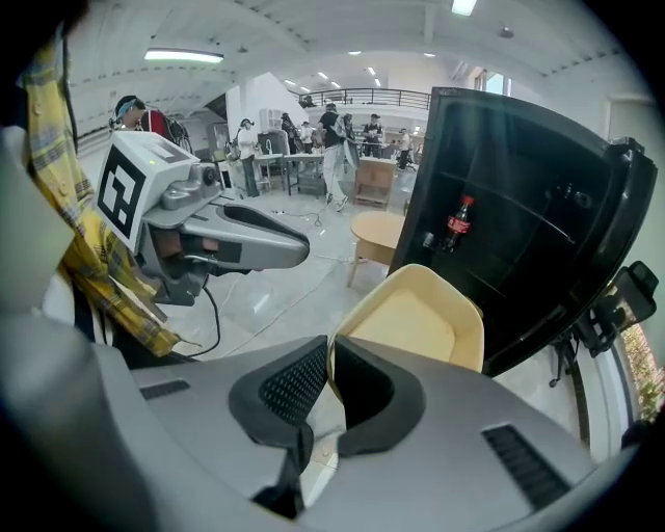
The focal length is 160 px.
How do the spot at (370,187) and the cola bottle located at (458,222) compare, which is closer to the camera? The cola bottle located at (458,222).
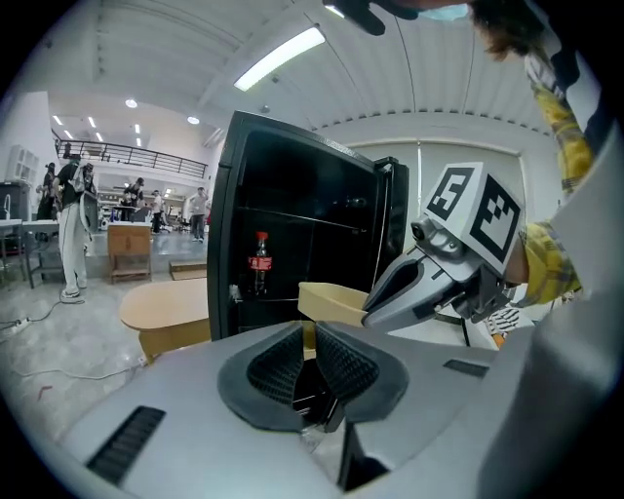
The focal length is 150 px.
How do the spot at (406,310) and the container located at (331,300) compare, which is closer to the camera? The spot at (406,310).
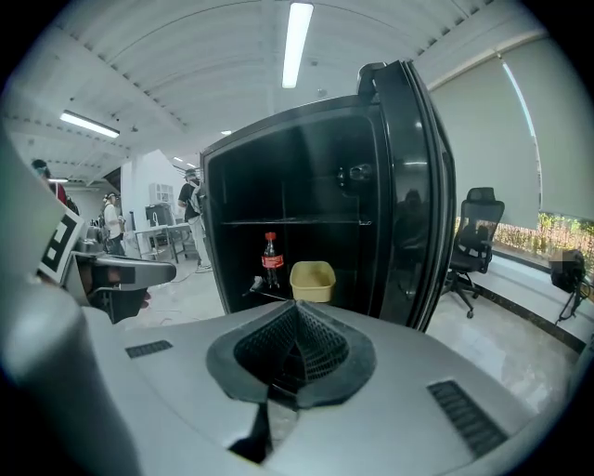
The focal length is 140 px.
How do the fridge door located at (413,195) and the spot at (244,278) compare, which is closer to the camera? The fridge door located at (413,195).
